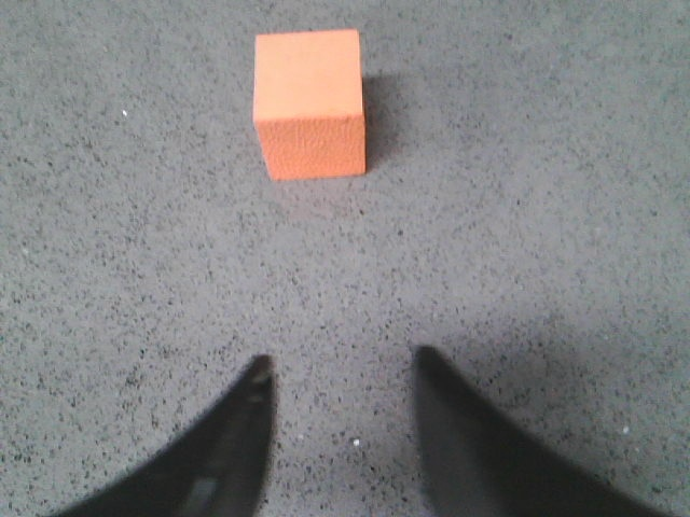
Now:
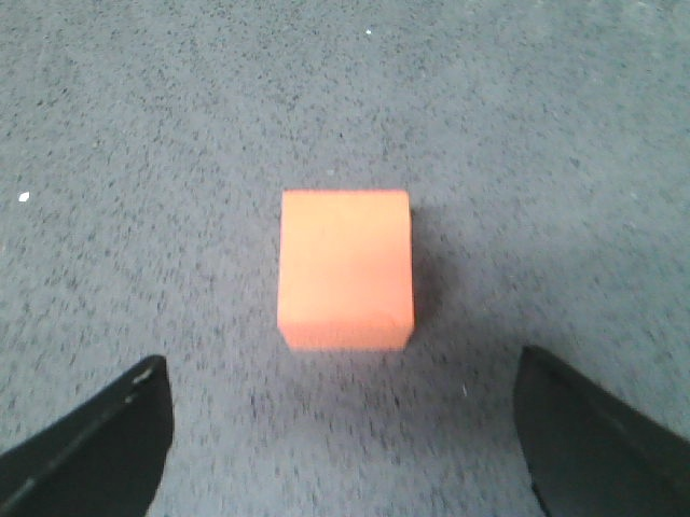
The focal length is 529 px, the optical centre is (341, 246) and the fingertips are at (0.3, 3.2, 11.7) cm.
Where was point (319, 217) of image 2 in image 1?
[285, 49]
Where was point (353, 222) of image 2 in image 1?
[312, 51]
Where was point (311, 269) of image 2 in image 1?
[279, 83]
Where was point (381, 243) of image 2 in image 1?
[335, 64]
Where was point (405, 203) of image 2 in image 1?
[355, 37]
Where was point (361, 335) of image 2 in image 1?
[325, 144]
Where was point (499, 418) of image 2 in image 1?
[448, 217]
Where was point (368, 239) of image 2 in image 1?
[325, 61]
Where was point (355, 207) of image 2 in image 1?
[314, 41]
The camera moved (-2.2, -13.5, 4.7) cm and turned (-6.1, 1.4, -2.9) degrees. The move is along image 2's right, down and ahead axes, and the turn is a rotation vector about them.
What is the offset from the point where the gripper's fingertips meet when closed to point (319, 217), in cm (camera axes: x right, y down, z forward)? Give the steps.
In image 1: (285, 49)
Lens distortion: small
With the camera's turn undone = (285, 49) rotated by (6.1, -1.4, 2.9) degrees = (281, -22)
Disparity in y = -22 - 217 = -239 px
Pixels from centre = -22 - 246 = -268 px
Depth = (focal length × move down - pixels from centre × move ahead) / disparity = (529 × (-13.5) - (-268) × 4.7) / (-239) = (-7141.5 - (-1259.6)) / (-239) = -5881.9 / (-239) = 24.6 cm
Right of the camera = (x - centre x) × depth / focal length = (319 - 341) × 24.6 / 529 = -1.0 cm
Down from the camera = (y - centre y) × depth / focal length = (217 - 246) × 24.6 / 529 = -1.3 cm
Offset = (right, down, depth) - fingertips = (-1.0, -1.3, 24.6) - (0.3, 3.2, 11.7) = (-1.3, -4.5, 12.9) cm
Between the fingers? no
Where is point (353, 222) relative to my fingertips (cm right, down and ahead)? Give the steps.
In image 1: (312, 51)
Lens distortion: small
With the camera's turn undone = (312, 51) rotated by (6.1, -1.4, 2.9) degrees = (309, -18)
Disparity in y = -18 - 222 = -240 px
Pixels from centre = -18 - 246 = -264 px
Depth = (focal length × move down - pixels from centre × move ahead) / disparity = (529 × (-13.5) - (-264) × 4.7) / (-240) = (-7141.5 - (-1240.8)) / (-240) = -5900.7 / (-240) = 24.6 cm
Right of the camera = (x - centre x) × depth / focal length = (353 - 341) × 24.6 / 529 = 0.6 cm
Down from the camera = (y - centre y) × depth / focal length = (222 - 246) × 24.6 / 529 = -1.1 cm
Offset = (right, down, depth) - fingertips = (0.6, -1.1, 24.6) - (0.3, 3.2, 11.7) = (0.3, -4.3, 12.9) cm
Between the fingers? no
